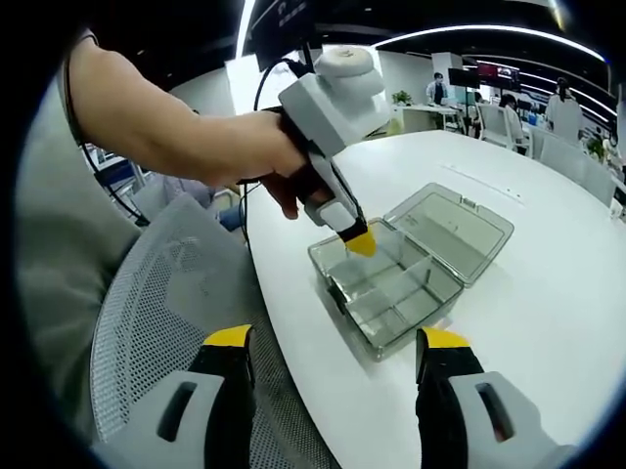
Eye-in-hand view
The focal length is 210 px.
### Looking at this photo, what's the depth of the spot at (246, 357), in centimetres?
7.9 cm

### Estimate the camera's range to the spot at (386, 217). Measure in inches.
11.8 in

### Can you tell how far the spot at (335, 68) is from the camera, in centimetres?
9.7 cm

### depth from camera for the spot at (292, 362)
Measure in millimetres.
192 mm

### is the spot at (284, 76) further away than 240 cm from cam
Yep

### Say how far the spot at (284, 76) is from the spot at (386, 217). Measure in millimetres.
4287 mm

